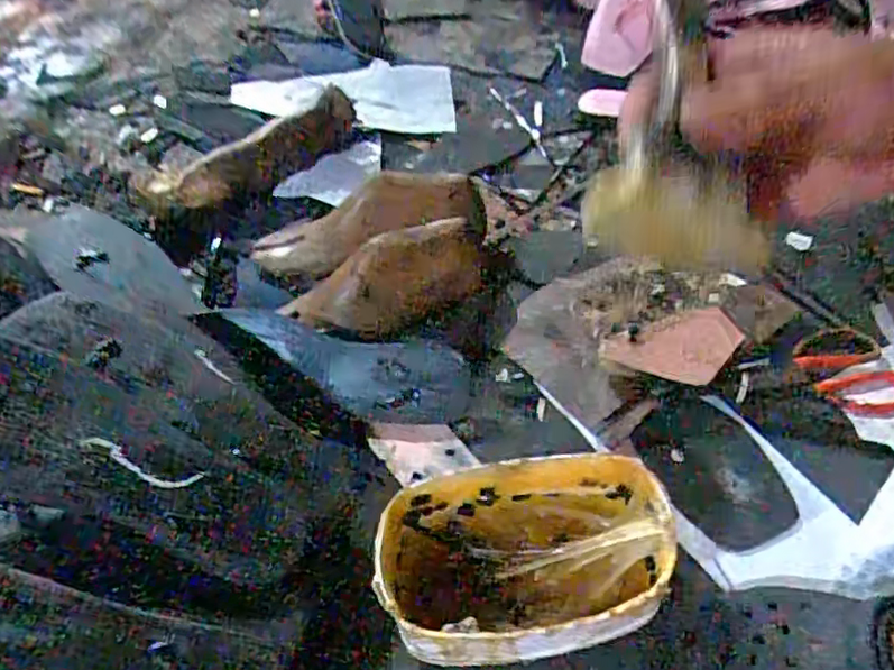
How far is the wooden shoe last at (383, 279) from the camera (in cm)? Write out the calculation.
Edge pixels: (298, 321), (475, 229)
Physical span: about 19.0 cm
Apparent span = sqrt((475 - 298)^2 + (321 - 229)^2) = 199 px
Focal length: about 690 px
Distance from the camera = focal length * physical span / apparent span = 690 * 19.0 / 199 = 65.9 cm
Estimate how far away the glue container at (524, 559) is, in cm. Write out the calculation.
Edge pixels: (371, 584), (675, 529)
Physical span: about 22.4 cm
Apparent span = sqrt((675 - 371)^2 + (584 - 529)^2) = 309 px
Distance from the camera = focal length * physical span / apparent span = 690 * 22.4 / 309 = 50.0 cm
